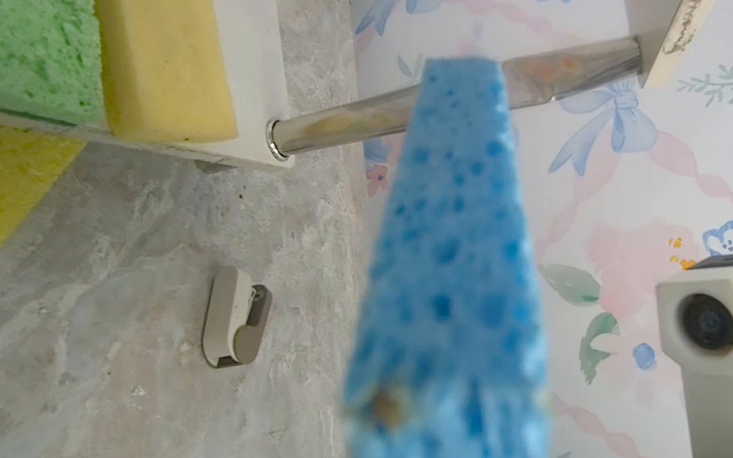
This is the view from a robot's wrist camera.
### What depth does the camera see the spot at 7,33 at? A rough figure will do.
22 centimetres

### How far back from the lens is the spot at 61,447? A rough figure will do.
31 centimetres

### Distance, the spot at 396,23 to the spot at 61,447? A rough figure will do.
68 centimetres

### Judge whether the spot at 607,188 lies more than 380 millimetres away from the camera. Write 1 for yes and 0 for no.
1

